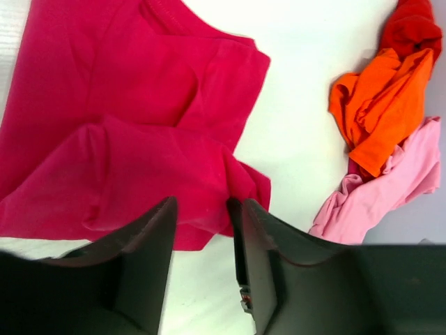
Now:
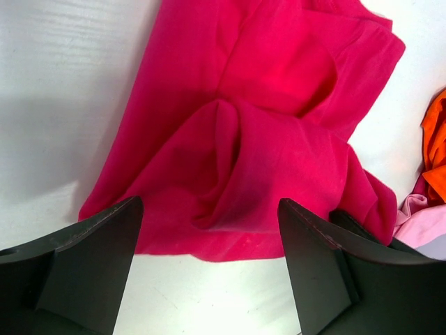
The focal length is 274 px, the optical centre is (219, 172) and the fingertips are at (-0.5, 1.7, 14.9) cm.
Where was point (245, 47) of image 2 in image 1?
[105, 67]
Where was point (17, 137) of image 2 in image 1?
out of view
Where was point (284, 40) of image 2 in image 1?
[144, 59]
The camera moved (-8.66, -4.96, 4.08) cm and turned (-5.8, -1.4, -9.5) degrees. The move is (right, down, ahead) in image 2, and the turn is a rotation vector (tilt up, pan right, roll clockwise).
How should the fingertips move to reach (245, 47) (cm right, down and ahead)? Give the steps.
Same point in image 1: (105, 67)
Lens distortion: small
Corrected for the turn = (105, 67) rotated by (5.8, 1.4, 9.5) degrees = (129, 17)
Parallax in x = 129 - 245 = -116 px
Pixels from centre = 129 - 219 = -90 px
Depth = (focal length * move right - pixels from centre * move ahead) / parallax = (274 * (-8.66) - (-90) * 4.08) / (-116) = (-2372.84 - (-367.2)) / (-116) = -2005.64 / (-116) = 17.3 cm
Right of the camera = (x - centre x) * depth / focal length = (245 - 219) * 17.3 / 274 = 1.6 cm
Down from the camera = (y - centre y) * depth / focal length = (47 - 172) * 17.3 / 274 = -7.9 cm
Offset = (right, down, depth) - fingertips = (1.6, -7.9, 17.3) - (-0.5, 1.7, 14.9) = (2.1, -9.6, 2.4) cm
Would the fingertips close on that exact spot? no
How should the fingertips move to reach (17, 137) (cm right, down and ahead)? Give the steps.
Same point in image 1: out of view, so can't triangulate
Depth: about 13.2 cm
Right of the camera: about -9.9 cm
Down from the camera: about -1.7 cm
Offset = (right, down, depth) - fingertips = (-9.9, -1.7, 13.2) - (-0.5, 1.7, 14.9) = (-9.4, -3.4, -1.7) cm
Would the fingertips close on that exact spot? no
